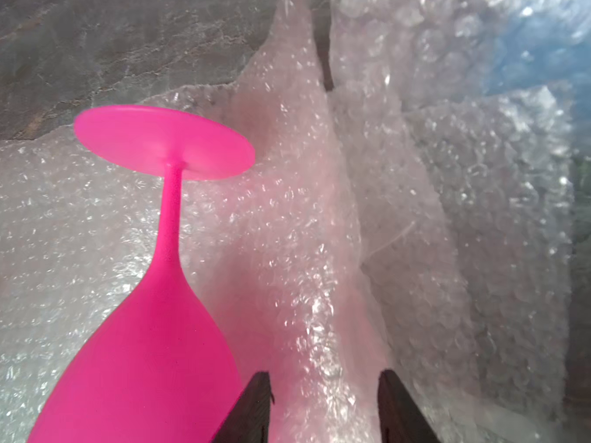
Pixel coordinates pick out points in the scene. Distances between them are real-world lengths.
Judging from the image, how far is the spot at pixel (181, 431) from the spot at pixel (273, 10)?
about 23.0 centimeters
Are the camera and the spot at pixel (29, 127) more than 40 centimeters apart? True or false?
false
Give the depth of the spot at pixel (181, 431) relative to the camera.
about 9.8 centimeters
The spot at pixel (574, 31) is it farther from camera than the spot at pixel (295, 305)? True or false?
false
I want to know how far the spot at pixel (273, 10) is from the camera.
about 20.9 centimeters
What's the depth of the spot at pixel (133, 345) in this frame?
about 10.9 centimeters
